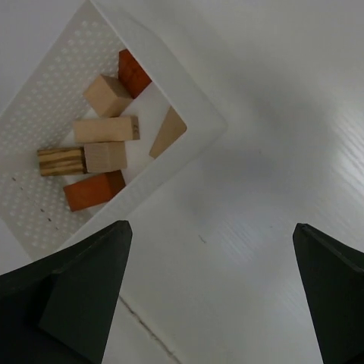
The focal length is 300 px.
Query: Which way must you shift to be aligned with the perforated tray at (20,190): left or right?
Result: Left.
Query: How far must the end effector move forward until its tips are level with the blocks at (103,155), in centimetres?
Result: Around 14.3 cm.
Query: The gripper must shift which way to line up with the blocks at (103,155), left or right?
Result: Left.
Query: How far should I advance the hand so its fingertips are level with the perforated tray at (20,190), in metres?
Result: Around 0.113 m.
